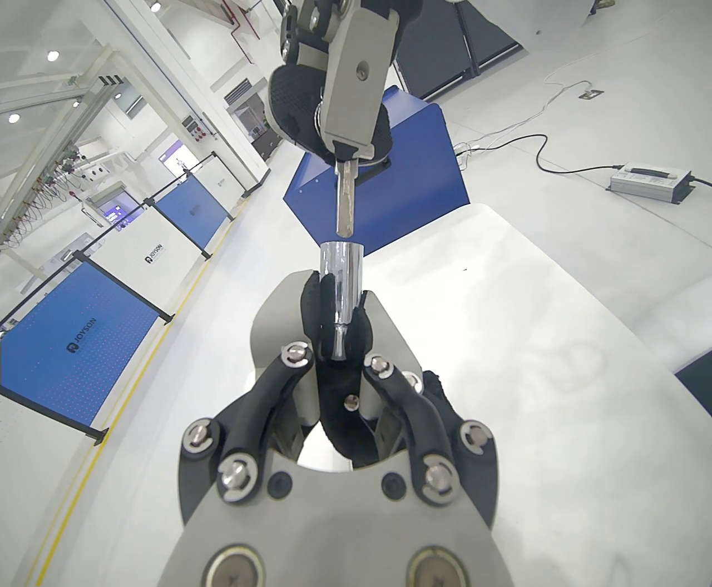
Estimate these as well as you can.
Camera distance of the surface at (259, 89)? Close to 583.6 cm.
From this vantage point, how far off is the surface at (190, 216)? Around 438.2 cm.
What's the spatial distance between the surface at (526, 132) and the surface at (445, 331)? It comes to 215.9 cm.
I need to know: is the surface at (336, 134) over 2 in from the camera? Yes
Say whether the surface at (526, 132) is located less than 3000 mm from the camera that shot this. Yes
